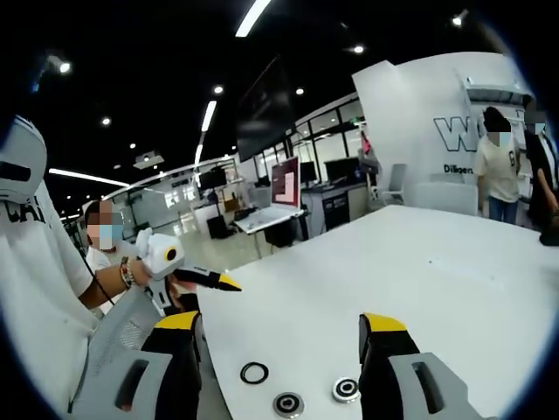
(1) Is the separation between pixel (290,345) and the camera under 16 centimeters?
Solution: no
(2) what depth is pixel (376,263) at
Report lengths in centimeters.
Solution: 48.1
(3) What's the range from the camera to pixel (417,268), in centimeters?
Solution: 39.8
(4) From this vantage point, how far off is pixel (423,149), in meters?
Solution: 1.677
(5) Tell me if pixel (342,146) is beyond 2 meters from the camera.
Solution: yes
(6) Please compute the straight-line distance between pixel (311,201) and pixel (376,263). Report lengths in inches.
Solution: 73.1
